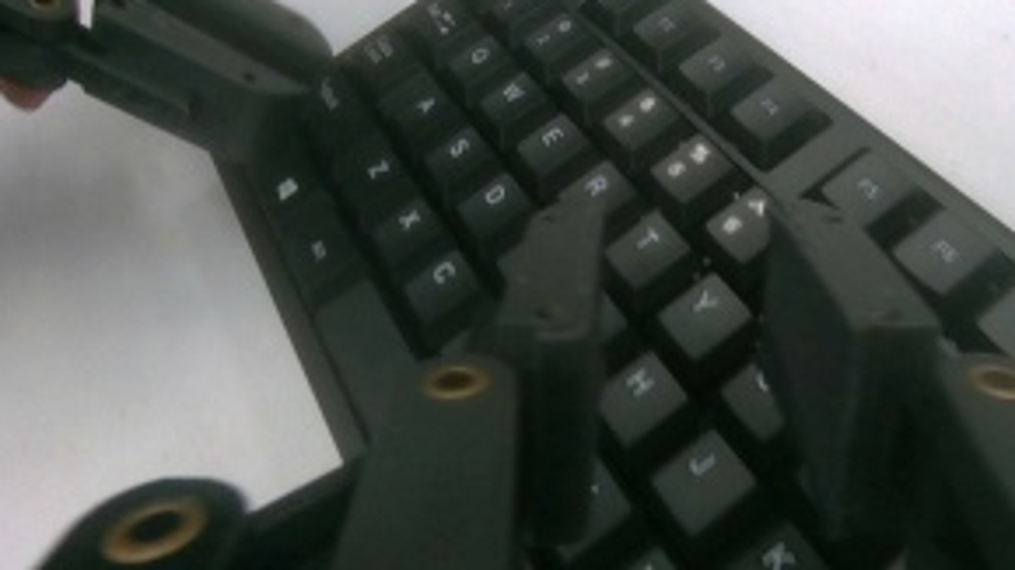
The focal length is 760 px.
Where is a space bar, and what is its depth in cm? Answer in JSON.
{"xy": [365, 340], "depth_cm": 16.1}
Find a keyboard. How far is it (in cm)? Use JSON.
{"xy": [561, 82], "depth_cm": 18.6}
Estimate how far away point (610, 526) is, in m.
0.13
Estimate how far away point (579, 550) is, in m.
0.13
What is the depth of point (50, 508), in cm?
17.6
